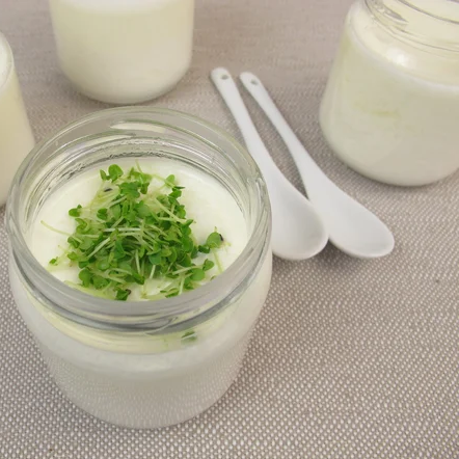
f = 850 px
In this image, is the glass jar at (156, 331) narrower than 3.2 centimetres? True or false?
False
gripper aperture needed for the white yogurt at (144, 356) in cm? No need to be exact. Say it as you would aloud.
Seven centimetres
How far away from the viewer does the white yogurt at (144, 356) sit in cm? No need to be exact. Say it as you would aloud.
Twenty-three centimetres
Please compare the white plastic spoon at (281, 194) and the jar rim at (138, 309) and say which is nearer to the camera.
The jar rim
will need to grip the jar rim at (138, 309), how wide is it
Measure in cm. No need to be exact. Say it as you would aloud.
Seven centimetres
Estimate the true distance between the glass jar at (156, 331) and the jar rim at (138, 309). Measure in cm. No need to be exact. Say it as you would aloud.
One centimetre
